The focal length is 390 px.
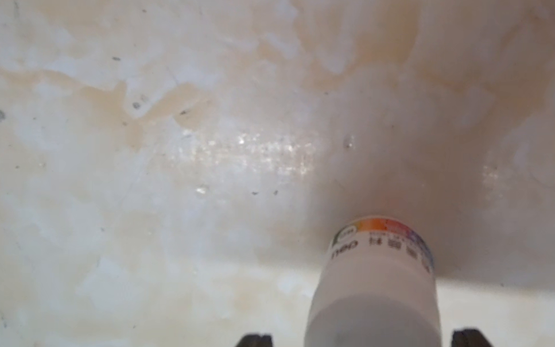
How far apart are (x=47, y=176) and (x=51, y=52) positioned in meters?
0.039

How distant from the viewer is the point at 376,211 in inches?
4.48

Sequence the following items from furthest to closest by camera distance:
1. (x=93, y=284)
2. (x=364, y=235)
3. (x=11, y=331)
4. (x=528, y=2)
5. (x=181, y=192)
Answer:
1. (x=11, y=331)
2. (x=93, y=284)
3. (x=181, y=192)
4. (x=364, y=235)
5. (x=528, y=2)

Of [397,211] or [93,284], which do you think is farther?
[93,284]

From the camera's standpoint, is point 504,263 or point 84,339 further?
point 84,339

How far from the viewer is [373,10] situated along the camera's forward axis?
0.305ft

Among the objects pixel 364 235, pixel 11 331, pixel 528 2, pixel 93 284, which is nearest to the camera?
pixel 528 2

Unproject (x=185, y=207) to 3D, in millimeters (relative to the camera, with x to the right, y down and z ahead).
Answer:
(-27, 9, 133)

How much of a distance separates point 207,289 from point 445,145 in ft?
0.304

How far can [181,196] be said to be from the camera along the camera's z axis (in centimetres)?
13.1

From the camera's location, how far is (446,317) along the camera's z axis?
0.121 meters

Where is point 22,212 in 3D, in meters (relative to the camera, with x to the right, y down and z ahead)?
(-0.083, 0.011, 0.152)

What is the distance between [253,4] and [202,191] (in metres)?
0.056

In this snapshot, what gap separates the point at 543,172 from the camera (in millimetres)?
95

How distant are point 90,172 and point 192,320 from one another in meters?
0.059

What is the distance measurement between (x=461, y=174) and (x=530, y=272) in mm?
38

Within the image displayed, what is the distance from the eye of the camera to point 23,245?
158mm

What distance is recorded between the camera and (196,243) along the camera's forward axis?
5.40 inches

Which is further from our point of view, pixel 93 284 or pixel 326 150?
pixel 93 284

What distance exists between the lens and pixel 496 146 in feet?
0.316

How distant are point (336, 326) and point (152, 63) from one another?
0.083m

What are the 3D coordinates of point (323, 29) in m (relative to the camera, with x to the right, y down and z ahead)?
(0.013, -0.035, 0.099)

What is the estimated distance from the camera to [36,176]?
0.472ft
